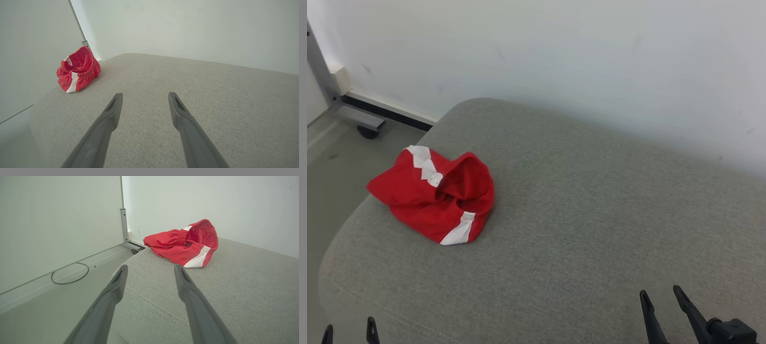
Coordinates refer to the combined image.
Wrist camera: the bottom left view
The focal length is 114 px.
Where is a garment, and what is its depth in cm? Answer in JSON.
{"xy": [184, 243], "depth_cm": 33.1}
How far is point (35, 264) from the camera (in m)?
0.610
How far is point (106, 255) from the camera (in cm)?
101.8
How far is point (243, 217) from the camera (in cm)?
57.4
